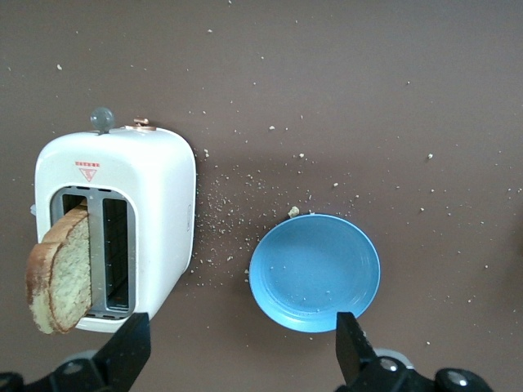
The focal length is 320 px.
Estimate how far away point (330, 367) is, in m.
0.55
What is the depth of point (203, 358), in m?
0.55
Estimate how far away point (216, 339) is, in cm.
53.7
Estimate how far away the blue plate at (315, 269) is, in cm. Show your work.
True span ≈ 19.5 cm
Edges: (257, 303), (371, 242)
Span in the image = sqrt((371 - 257)^2 + (303 - 242)^2) = 129 px
Distance = focal length * true span / span in the image = 320 * 19.5 / 129 = 48.4 cm
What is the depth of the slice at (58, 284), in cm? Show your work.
True span ≈ 10.1 cm
Edges: (56, 222), (60, 332)
Span in the image = sqrt((60 - 56)^2 + (332 - 222)^2) = 110 px
Distance = focal length * true span / span in the image = 320 * 10.1 / 110 = 29.4 cm
